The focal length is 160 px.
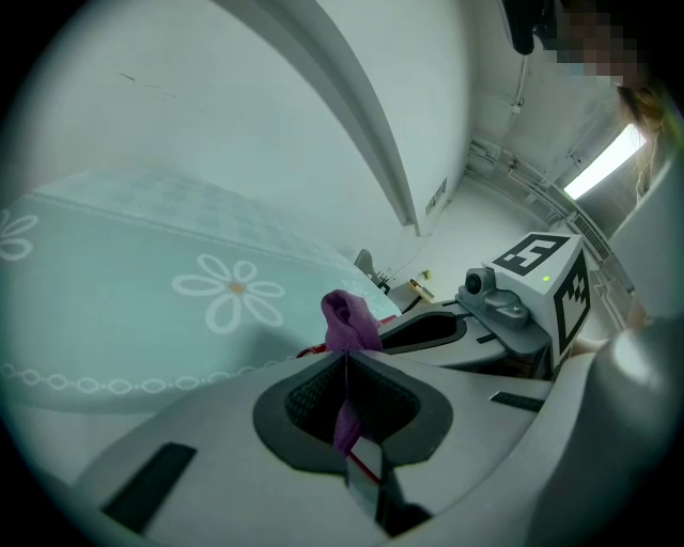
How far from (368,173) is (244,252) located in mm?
1076

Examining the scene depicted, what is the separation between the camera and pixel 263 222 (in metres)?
0.48

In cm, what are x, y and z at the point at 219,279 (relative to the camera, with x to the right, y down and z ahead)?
(-16.8, 1.1, 19.0)

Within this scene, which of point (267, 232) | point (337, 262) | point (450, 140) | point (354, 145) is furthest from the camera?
point (450, 140)

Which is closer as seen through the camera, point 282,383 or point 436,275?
point 282,383

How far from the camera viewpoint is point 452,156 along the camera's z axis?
146.3cm

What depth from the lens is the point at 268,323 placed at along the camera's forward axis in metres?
0.19

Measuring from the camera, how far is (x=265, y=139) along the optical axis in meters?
0.50

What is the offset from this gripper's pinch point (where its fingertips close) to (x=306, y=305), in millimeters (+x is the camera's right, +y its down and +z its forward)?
(-71, 6, 165)

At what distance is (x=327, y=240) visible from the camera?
1235 millimetres

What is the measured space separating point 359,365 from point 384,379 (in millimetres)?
22

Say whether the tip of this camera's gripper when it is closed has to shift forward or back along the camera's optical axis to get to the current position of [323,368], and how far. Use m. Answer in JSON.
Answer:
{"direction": "back", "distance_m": 0.031}

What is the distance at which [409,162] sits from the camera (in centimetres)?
101.8

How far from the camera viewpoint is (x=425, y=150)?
3.416ft

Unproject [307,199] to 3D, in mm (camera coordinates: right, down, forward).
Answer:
(-198, -408, 855)

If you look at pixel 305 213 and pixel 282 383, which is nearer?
pixel 282 383

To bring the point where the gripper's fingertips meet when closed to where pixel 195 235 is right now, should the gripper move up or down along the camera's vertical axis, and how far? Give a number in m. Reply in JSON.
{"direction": "up", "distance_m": 0.115}

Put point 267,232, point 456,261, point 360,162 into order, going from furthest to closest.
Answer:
point 456,261, point 360,162, point 267,232

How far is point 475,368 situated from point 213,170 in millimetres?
798

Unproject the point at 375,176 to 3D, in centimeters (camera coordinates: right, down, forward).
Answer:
(25.4, -72.4, 111.6)

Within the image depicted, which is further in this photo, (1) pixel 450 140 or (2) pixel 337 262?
(1) pixel 450 140

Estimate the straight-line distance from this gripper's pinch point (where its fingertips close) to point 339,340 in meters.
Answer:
0.02

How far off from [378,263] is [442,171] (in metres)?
1.49

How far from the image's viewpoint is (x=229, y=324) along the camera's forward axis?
5.93 inches

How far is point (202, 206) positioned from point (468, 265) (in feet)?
10.08

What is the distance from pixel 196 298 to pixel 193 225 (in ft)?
0.61

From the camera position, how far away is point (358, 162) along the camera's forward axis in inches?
36.13
